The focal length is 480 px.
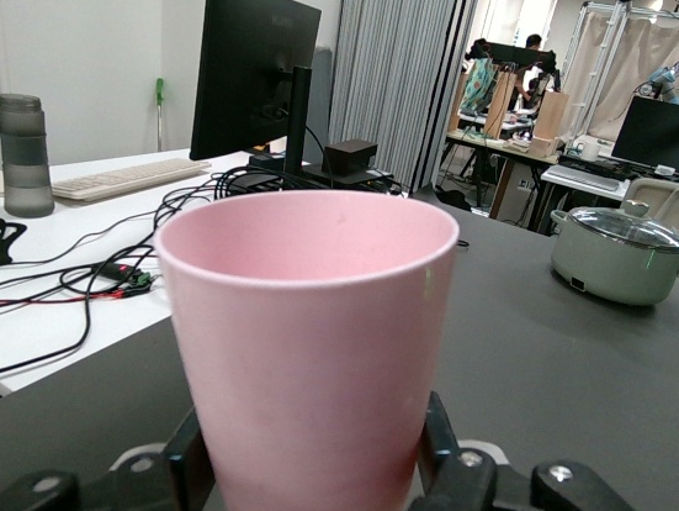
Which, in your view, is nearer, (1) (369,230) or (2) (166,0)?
(1) (369,230)

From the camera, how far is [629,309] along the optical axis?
934mm

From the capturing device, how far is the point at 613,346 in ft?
2.576

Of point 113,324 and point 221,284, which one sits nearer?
point 221,284

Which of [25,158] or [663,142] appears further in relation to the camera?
[663,142]

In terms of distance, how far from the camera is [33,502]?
10.0 cm

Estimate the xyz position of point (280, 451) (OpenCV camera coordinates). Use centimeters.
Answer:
(-1.3, 4.2, 10.3)

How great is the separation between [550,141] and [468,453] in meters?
2.702

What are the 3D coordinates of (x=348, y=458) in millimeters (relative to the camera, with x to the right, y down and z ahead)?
(2, 45, 105)

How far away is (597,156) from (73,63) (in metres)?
2.592

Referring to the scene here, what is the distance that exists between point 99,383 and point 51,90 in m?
2.040

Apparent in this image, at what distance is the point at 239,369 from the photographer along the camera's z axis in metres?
0.095

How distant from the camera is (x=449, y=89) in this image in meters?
1.311

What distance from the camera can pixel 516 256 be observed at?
110.2 cm

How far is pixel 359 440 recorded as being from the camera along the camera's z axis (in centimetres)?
10.3

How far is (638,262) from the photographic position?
885 millimetres

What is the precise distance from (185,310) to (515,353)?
70.2 cm

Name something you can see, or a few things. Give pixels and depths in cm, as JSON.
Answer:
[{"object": "cup", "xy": [311, 336], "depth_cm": 8.8}]
